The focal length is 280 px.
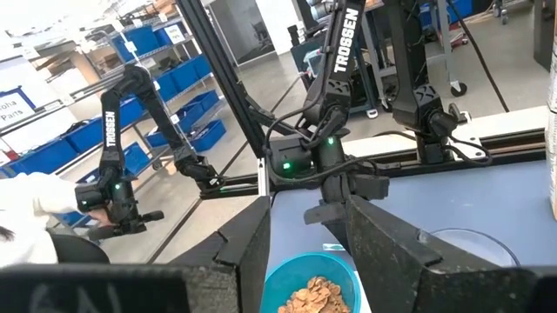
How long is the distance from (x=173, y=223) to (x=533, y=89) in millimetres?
2978

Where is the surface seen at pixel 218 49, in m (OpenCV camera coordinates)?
(-0.122, -0.221, 0.566)

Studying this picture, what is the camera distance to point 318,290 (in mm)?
398

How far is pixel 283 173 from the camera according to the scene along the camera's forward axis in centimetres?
43.4

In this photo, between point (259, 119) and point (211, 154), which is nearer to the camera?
point (259, 119)

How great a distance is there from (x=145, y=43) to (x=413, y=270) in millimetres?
4143

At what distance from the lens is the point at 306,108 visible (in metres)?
0.440

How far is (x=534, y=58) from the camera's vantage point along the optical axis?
226.9 cm

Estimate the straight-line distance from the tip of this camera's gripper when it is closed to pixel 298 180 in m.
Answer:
0.305

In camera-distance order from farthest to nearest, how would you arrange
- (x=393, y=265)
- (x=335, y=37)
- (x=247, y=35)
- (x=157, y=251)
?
(x=247, y=35) → (x=157, y=251) → (x=335, y=37) → (x=393, y=265)

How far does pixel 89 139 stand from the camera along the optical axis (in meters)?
2.399

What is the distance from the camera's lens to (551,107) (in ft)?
1.097

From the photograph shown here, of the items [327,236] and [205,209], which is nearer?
[327,236]

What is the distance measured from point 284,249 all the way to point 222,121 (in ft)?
13.345

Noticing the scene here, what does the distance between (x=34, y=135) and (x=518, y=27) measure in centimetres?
466.3

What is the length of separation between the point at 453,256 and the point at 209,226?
2334 millimetres

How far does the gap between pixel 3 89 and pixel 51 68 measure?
0.617 meters

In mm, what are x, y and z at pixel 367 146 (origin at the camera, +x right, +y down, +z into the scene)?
(224, -30, 708)

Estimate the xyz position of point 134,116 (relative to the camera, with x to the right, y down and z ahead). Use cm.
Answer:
(-171.2, -48.9, 329.8)

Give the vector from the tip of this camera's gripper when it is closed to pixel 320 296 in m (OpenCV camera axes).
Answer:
(0.047, 0.174, 0.280)

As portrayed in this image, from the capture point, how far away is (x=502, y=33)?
289.9cm

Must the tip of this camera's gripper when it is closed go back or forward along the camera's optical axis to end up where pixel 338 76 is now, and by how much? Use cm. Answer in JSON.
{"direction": "forward", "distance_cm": 31.0}

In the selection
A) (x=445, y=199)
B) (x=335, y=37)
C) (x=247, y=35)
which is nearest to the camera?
(x=335, y=37)

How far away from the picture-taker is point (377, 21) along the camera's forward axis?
2311 mm

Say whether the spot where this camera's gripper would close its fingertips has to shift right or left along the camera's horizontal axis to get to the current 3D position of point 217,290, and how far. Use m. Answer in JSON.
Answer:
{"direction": "left", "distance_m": 0.021}

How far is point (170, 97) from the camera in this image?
3662mm
